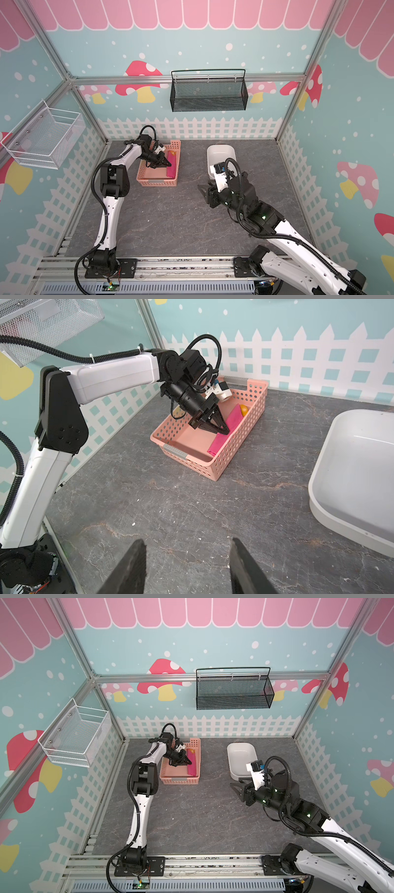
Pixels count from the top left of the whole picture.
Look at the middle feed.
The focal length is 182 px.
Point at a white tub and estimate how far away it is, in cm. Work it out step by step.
Pixel: (381, 475)
Edges: (379, 411), (379, 552)
Size in pixels = 552 − 411 = 141 px
Actual size ≈ 24.5 cm
Distance from the camera = focal length × actual size / size in pixels = 182 × 24.5 / 141 = 31.6 cm
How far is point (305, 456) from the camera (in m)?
0.414
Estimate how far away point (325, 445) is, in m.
0.343
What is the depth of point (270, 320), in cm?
50.2
